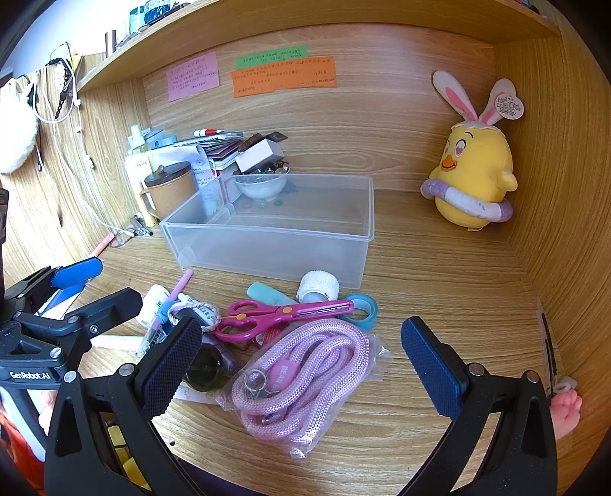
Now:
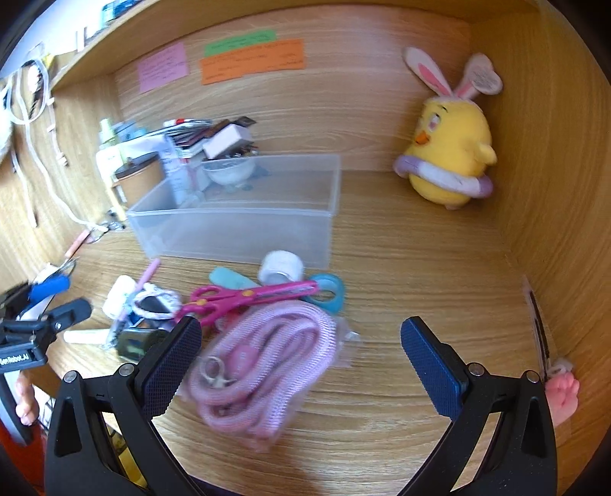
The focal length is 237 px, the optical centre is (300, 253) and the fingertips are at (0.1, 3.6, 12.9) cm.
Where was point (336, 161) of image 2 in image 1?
[368, 184]
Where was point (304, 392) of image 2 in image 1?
[340, 403]
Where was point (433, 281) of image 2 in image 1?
[455, 302]
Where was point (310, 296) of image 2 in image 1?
[346, 315]
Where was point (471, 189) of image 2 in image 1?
[493, 215]
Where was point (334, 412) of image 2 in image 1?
[365, 421]
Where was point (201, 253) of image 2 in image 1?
[235, 267]
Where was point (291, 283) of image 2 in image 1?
[328, 302]
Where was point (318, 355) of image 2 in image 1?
[353, 369]
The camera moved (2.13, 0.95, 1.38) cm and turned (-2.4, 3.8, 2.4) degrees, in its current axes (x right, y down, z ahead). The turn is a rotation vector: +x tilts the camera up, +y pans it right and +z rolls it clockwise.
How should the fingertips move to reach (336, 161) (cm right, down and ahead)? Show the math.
Match in image 1: (368, 184)
Lens distortion: too large to triangulate
Estimated depth ≈ 29.1 cm
Right of the camera ≈ 4.7 cm
Down from the camera ≈ -12.0 cm
From the fingertips = (right, down, depth) − fingertips = (4.7, -12.0, 29.1) − (0.1, 3.6, 12.9) = (4.6, -15.6, 16.2) cm
Would the fingertips close on that exact spot? no
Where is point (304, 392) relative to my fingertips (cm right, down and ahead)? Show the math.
Match in image 1: (340, 403)
Lens distortion: too large to triangulate
Estimated depth ≈ 14.1 cm
Right of the camera ≈ 0.3 cm
Down from the camera ≈ 9.4 cm
From the fingertips = (right, down, depth) − fingertips = (0.3, 9.4, 14.1) − (0.1, 3.6, 12.9) = (0.2, 5.8, 1.2) cm
Would the fingertips close on that exact spot? no
